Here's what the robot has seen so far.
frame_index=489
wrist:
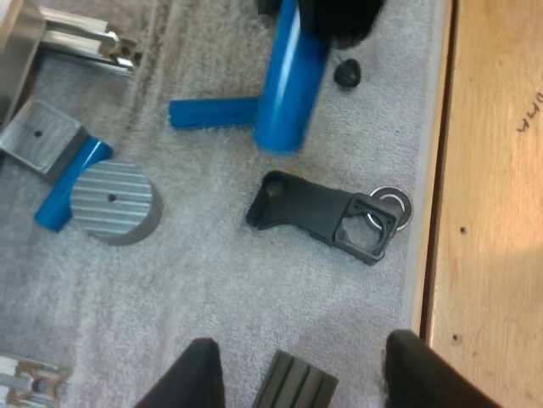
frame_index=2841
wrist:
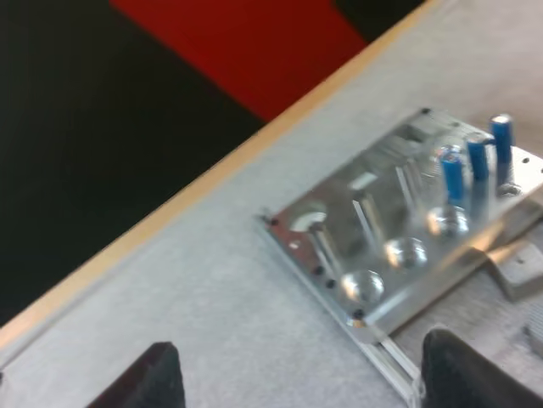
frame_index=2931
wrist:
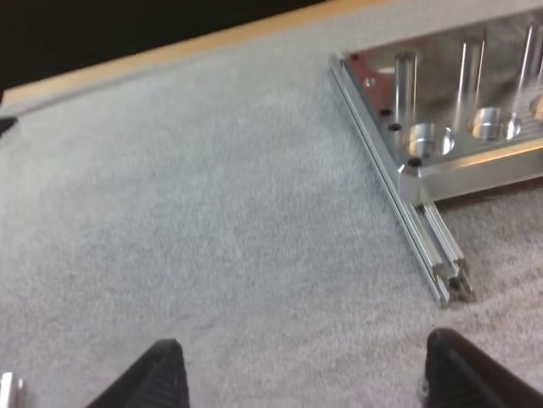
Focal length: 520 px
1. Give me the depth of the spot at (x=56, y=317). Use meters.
0.412 m
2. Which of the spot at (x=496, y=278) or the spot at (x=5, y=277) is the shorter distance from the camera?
the spot at (x=496, y=278)
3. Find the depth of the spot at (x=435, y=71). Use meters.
0.462 m
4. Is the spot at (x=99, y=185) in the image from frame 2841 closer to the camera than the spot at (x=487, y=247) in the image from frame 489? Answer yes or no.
no
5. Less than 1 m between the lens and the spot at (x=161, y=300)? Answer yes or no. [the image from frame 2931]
yes
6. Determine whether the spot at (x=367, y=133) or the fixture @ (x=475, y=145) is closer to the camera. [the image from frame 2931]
the fixture @ (x=475, y=145)
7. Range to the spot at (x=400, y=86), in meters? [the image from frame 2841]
0.756 m
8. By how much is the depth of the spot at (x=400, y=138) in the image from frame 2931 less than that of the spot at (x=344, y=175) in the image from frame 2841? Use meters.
0.183 m
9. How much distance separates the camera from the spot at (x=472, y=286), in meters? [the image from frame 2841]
0.500 m
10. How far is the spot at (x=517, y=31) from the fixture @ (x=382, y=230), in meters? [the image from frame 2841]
0.427 m
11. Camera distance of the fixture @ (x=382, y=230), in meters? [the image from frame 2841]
0.512 m
